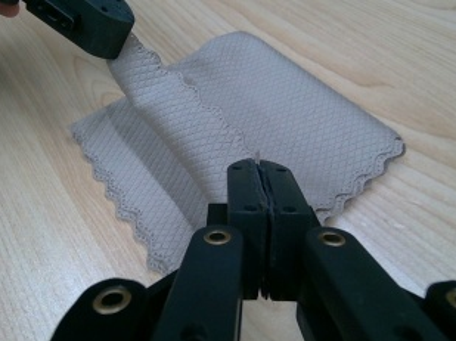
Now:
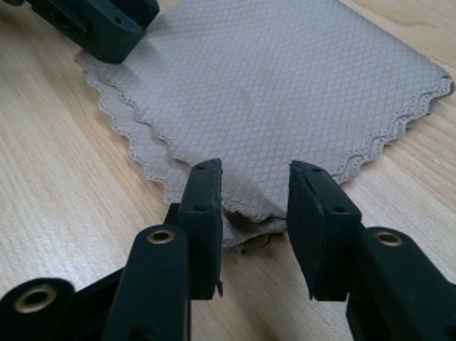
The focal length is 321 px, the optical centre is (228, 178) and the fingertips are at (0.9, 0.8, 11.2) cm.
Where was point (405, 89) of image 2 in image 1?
[363, 150]
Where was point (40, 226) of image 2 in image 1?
[29, 288]
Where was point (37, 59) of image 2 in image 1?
[34, 128]
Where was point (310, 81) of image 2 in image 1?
[279, 142]
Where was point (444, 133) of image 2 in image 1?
[396, 192]
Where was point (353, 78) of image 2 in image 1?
[317, 140]
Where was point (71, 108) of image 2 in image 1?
[61, 174]
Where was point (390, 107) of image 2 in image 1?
[350, 166]
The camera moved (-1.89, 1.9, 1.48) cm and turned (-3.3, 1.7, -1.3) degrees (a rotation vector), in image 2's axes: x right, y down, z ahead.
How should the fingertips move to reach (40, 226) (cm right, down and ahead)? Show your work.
In image 1: (29, 288)
Lens distortion: small
Corrected for the turn = (29, 288) rotated by (3.3, -1.7, 1.3) degrees = (17, 265)
Parallax in y = 265 − 226 = 39 px
Pixels from centre = 265 − 178 = 87 px
Depth = (focal length × move down − pixels from centre × move ahead) / parallax = (321 × 1.9 − 87 × 1.48) / 39 = (609.9 − 128.76) / 39 = 481.14 / 39 = 12.3 cm
Right of the camera = (x − centre x) × depth / focal length = (40 − 228) × 12.3 / 321 = -7.2 cm
Down from the camera = (y − centre y) × depth / focal length = (226 − 178) × 12.3 / 321 = 1.8 cm
Offset = (right, down, depth) − fingertips = (-7.2, 1.8, 12.3) − (0.9, 0.8, 11.2) = (-8.1, 1.0, 1.1) cm
Between the fingers? no
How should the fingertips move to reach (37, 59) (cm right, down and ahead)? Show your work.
In image 1: (34, 128)
Lens distortion: small
Corrected for the turn = (34, 128) rotated by (3.3, -1.7, 1.3) degrees = (20, 103)
Parallax in y = 103 − 59 = 44 px
Pixels from centre = 103 − 178 = -75 px
Depth = (focal length × move down − pixels from centre × move ahead) / parallax = (321 × 1.9 − (-75) × 1.48) / 44 = (609.9 − (-111)) / 44 = 720.9 / 44 = 16.4 cm
Right of the camera = (x − centre x) × depth / focal length = (37 − 228) × 16.4 / 321 = -9.8 cm
Down from the camera = (y − centre y) × depth / focal length = (59 − 178) × 16.4 / 321 = -6.1 cm
Offset = (right, down, depth) − fingertips = (-9.8, -6.1, 16.4) − (0.9, 0.8, 11.2) = (-10.7, -6.9, 5.2) cm
Between the fingers? no
